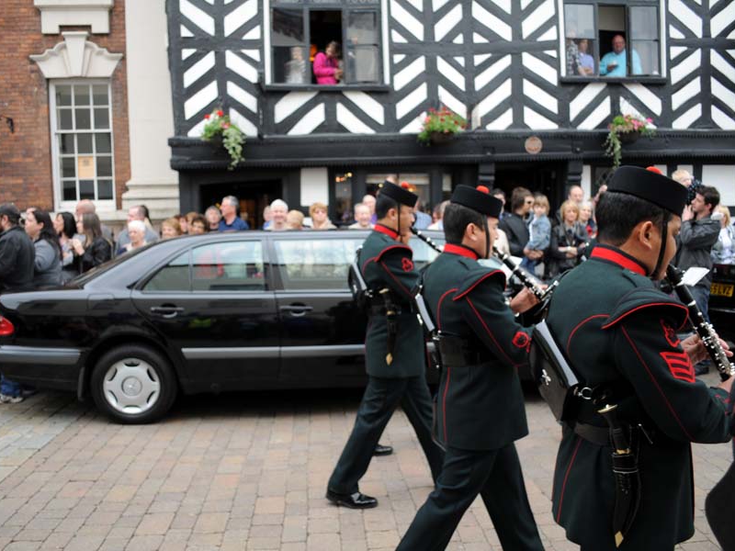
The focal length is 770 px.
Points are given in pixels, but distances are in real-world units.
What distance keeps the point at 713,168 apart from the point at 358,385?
370 inches

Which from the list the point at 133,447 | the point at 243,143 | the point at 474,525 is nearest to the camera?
the point at 474,525

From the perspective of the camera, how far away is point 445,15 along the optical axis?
12.6 metres

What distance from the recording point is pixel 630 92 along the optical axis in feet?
42.6

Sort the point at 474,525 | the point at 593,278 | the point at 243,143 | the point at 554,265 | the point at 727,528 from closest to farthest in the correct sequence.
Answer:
the point at 727,528, the point at 593,278, the point at 474,525, the point at 554,265, the point at 243,143

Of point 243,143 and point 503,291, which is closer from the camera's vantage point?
point 503,291

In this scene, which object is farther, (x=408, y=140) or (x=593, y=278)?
(x=408, y=140)

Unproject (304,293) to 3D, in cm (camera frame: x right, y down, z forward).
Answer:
(-56, 16, 681)

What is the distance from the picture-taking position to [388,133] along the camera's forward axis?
1251 cm

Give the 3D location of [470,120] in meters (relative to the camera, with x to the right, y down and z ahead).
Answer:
(1.71, -2.56, 12.70)

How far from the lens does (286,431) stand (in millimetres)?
6463

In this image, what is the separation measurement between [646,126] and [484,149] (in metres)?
2.64

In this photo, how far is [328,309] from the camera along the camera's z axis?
22.2ft

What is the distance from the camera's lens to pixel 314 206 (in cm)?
925

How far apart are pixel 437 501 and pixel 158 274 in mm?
4246

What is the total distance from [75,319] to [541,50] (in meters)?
9.15

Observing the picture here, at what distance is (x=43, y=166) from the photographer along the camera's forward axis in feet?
44.3

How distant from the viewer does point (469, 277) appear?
3373 mm

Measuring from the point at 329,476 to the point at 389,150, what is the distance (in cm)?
798

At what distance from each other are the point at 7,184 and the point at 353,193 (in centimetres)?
616

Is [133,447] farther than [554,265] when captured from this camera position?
No

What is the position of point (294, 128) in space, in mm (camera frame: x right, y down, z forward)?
(-1187, -2396, 12427)

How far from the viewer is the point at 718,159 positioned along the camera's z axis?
13329 mm
